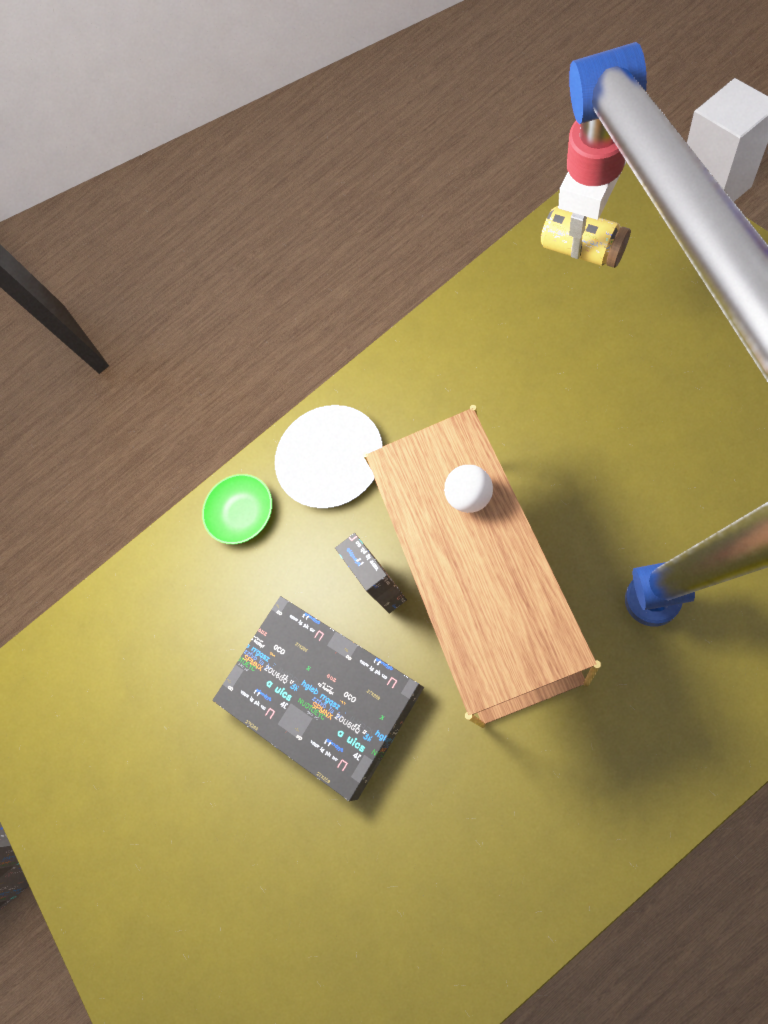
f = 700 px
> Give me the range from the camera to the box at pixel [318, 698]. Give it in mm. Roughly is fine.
The depth is 1127 millimetres.
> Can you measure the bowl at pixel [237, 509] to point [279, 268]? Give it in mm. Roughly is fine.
That's roughly 1607 millimetres.
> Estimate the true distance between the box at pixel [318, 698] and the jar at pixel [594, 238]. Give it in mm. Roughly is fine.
It's about 820 millimetres.
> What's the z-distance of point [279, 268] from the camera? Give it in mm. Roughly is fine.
2647 millimetres from the camera.
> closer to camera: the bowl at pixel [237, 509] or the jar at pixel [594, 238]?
The jar is nearer the lens.
